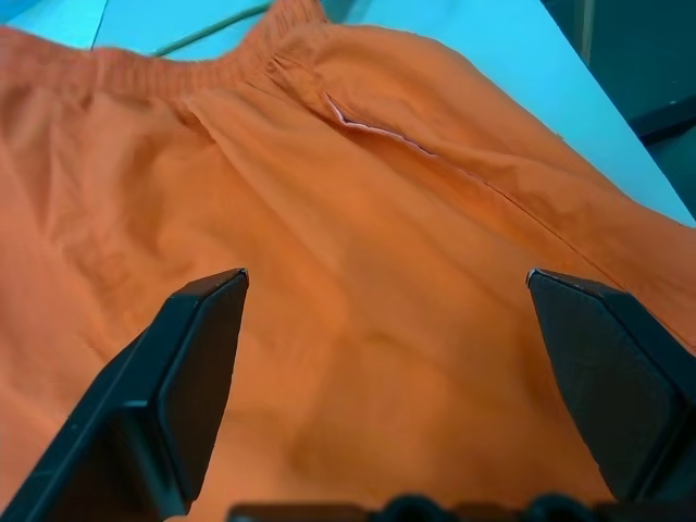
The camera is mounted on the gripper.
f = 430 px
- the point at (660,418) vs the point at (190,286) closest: the point at (660,418)
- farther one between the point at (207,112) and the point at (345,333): the point at (207,112)
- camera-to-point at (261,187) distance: 6.7 inches
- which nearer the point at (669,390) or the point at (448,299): the point at (669,390)
